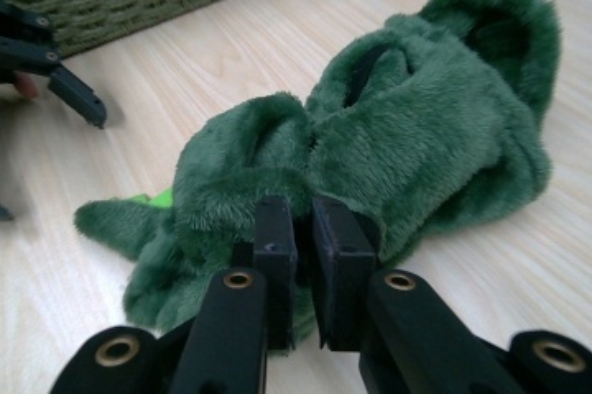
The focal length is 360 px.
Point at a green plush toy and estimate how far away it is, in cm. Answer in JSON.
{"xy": [410, 140], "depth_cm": 15.0}
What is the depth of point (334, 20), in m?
0.294
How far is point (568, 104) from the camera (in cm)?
22.8
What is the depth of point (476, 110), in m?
0.155
